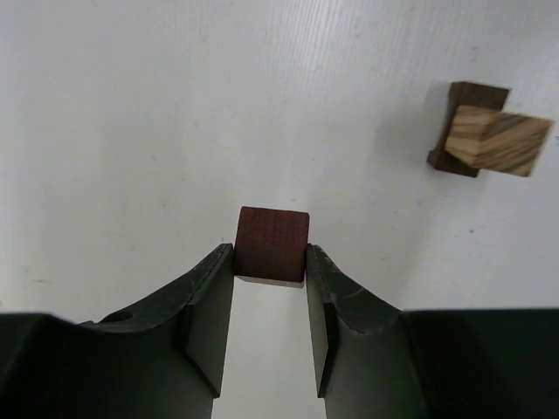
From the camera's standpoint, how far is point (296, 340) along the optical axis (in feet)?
1.155

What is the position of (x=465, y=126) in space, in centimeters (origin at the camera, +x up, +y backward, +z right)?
(5.2, -19.9, 10.7)

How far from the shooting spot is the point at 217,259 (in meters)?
0.122

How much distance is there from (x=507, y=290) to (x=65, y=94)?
42.9 cm

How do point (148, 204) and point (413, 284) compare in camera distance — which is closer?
point (413, 284)

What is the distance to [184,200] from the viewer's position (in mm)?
323

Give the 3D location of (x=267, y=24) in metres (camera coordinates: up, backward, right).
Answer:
(0.145, -0.259, -0.011)

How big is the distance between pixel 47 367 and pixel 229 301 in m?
0.100

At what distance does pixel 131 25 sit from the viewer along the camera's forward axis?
0.278 m

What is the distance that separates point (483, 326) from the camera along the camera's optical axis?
33mm

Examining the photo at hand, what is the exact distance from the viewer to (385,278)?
0.310m

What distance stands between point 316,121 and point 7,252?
0.378m

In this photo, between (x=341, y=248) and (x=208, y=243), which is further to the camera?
(x=208, y=243)

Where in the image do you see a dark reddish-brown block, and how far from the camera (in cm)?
[272, 243], 13.9 cm

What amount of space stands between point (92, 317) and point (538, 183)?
18.24 inches

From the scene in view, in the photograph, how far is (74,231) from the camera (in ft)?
1.179

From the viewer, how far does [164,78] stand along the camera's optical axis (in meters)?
0.287

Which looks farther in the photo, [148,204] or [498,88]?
[148,204]
